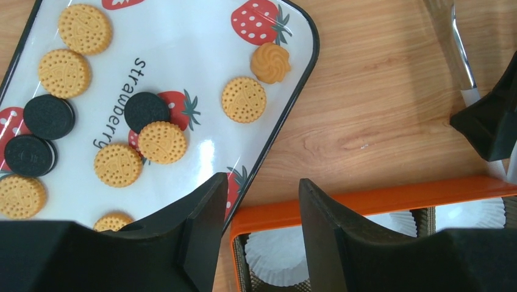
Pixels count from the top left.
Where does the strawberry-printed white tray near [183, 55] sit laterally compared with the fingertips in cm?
8.7 cm to the left
